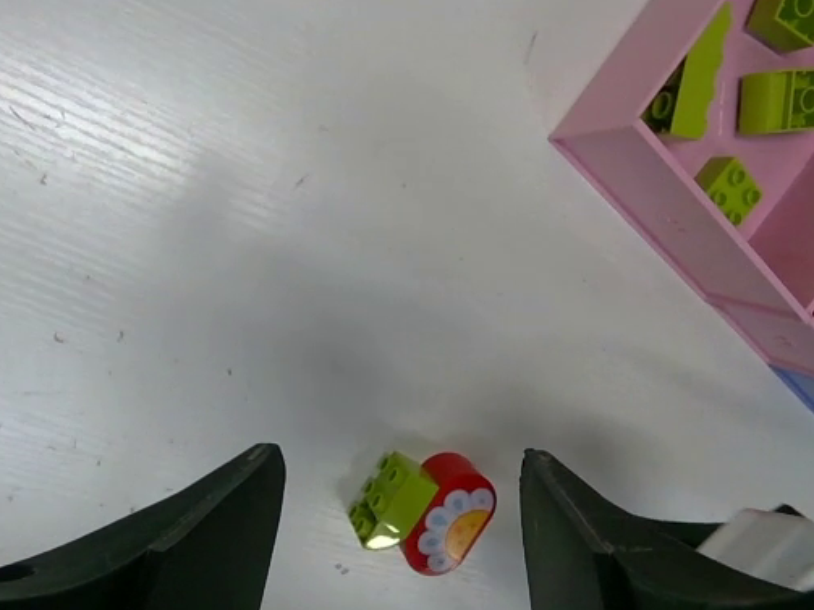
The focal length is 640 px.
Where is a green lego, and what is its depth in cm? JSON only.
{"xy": [727, 182], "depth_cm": 34.6}
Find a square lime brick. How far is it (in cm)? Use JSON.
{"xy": [398, 492], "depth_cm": 32.7}
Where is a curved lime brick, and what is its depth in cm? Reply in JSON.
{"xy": [787, 23], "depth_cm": 33.9}
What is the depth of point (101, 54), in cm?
26.1
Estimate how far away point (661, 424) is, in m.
0.408
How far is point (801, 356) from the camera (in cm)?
37.3
